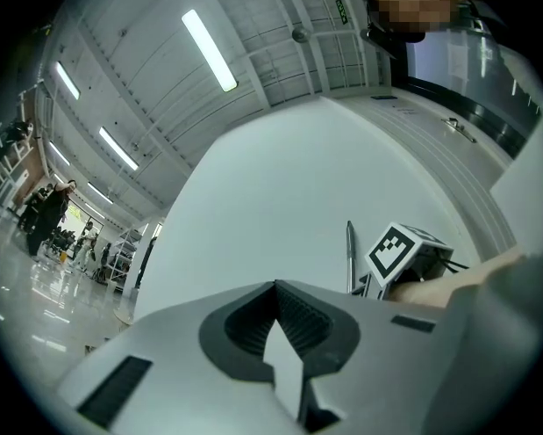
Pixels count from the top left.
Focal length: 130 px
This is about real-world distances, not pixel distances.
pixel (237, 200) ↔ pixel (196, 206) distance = 13 inches
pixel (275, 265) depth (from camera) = 15 inches
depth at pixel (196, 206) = 30 inches
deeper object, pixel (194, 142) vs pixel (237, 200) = pixel (194, 142)
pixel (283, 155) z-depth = 27 inches
